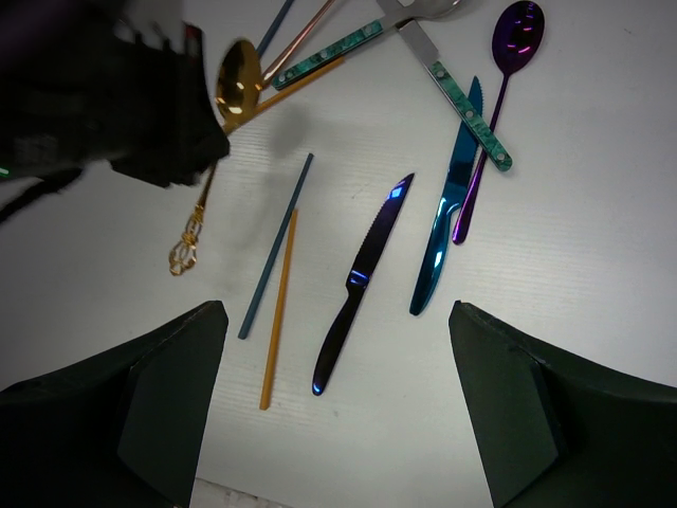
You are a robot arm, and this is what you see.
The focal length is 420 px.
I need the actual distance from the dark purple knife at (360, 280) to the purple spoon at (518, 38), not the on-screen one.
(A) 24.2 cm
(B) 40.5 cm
(A)
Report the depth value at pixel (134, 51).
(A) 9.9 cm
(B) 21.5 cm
(B)
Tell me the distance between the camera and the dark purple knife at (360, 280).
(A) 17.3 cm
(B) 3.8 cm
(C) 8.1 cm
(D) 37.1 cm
(D)
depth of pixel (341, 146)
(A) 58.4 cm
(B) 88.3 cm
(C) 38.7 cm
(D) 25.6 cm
(C)
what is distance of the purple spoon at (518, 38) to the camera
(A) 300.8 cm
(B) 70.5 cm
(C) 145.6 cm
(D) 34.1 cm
(D)
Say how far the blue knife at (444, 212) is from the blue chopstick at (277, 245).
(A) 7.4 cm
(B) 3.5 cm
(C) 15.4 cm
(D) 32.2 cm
(C)
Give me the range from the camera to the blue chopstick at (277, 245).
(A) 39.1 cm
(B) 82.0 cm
(A)
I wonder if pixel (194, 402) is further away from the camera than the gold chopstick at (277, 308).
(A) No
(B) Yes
(A)
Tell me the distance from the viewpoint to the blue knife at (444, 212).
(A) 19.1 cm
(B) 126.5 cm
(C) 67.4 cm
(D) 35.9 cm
(D)
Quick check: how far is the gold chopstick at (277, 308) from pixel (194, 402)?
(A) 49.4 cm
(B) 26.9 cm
(B)
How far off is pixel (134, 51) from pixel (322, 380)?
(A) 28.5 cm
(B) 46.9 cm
(A)
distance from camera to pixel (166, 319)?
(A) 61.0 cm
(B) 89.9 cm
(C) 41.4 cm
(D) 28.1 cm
(C)
